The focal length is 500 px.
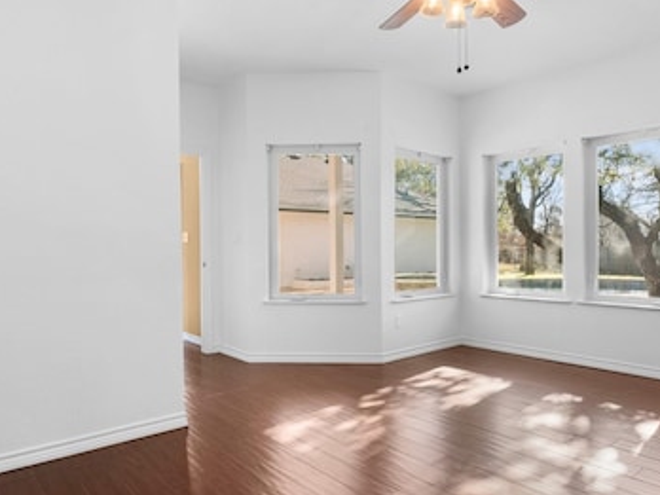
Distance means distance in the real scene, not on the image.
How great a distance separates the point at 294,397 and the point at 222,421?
2.09ft

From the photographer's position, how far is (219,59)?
15.0 ft

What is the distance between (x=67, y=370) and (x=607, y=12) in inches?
163

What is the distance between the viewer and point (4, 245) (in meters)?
2.68

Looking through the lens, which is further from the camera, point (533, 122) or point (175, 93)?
point (533, 122)

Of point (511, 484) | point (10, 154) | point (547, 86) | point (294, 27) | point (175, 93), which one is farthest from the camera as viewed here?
point (547, 86)

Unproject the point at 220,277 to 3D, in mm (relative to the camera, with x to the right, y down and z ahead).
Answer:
(-1120, 322, 5422)

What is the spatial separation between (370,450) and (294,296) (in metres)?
2.39

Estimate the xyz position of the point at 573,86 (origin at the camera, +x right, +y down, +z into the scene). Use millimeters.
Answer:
(2284, -1500, 4541)

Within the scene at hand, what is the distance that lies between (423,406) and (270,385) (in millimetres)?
1286

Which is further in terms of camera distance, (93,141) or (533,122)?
(533,122)

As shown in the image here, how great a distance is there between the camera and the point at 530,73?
187 inches

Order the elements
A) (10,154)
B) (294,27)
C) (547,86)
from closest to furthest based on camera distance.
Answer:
(10,154)
(294,27)
(547,86)

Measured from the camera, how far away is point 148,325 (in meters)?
3.11

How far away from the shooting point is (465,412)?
3317 millimetres

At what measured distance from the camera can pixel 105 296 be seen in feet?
9.75

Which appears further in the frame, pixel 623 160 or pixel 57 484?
pixel 623 160

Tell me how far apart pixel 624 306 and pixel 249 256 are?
11.4ft

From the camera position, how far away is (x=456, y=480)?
92.7 inches

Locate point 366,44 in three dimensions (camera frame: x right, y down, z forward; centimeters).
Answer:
(32, -167, 415)

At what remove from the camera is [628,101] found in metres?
4.16

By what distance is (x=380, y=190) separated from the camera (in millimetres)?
4858

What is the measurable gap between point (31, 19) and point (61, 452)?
7.45 ft
